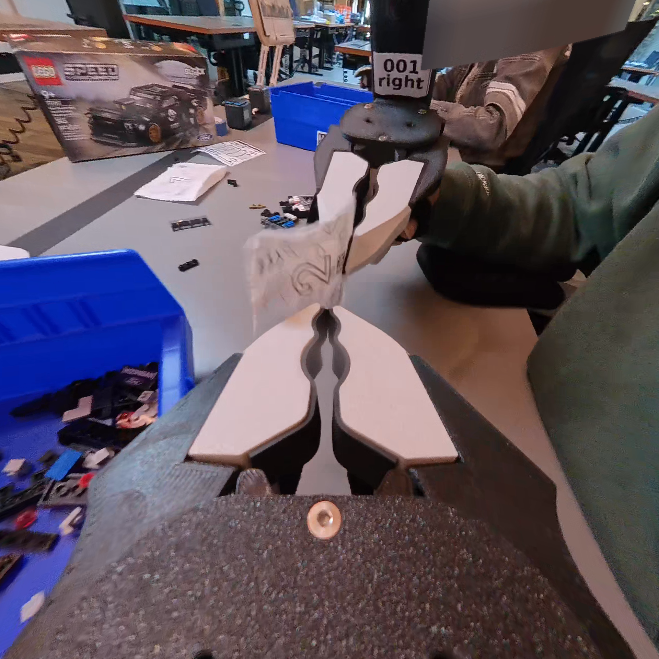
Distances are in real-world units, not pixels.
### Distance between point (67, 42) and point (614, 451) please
~77.8 cm.

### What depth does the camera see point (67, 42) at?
~40.0 cm.

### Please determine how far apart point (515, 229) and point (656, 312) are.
~15.5 cm.

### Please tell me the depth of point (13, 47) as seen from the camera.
~36.8 cm.

